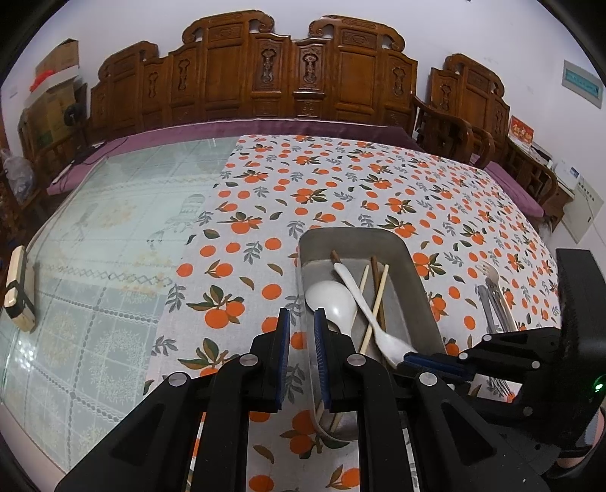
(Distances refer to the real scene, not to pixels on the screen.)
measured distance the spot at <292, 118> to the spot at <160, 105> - 80 centimeters
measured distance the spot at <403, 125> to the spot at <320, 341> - 137 centimeters
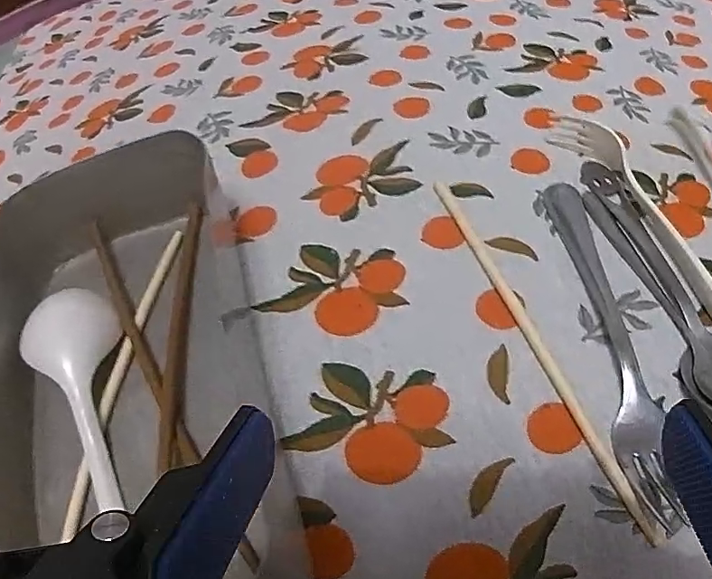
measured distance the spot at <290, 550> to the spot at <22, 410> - 15 centimeters
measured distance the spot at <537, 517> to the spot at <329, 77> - 29 centimeters
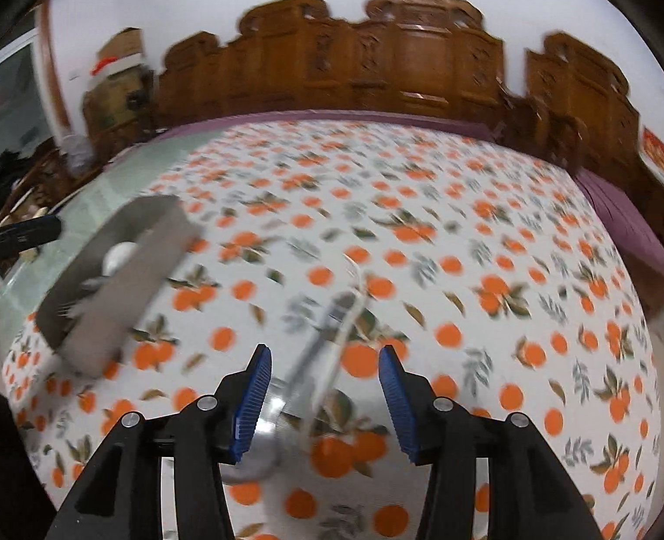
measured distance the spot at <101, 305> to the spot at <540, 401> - 35 centimeters
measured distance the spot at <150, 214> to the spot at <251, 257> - 17 centimeters
